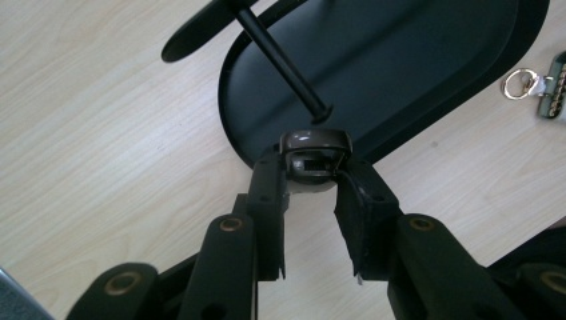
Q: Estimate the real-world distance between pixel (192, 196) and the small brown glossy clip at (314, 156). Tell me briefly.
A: My estimate is 19.2 cm.
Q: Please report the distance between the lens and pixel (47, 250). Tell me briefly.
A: The depth is 27.1 cm.
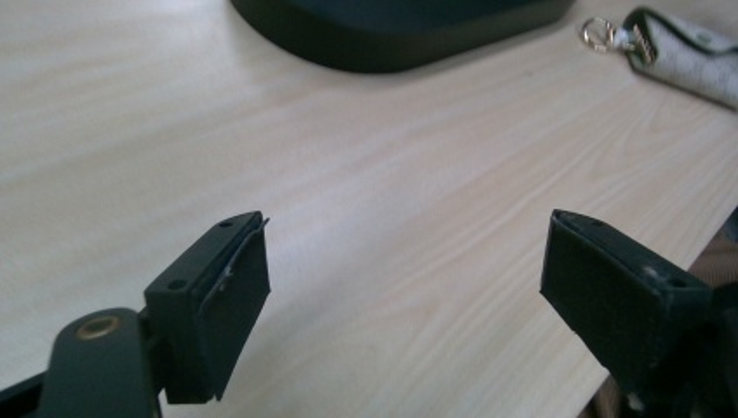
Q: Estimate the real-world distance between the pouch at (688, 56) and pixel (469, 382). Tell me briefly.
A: My estimate is 30.2 cm.
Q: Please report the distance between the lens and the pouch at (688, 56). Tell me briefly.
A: The depth is 28.2 cm.
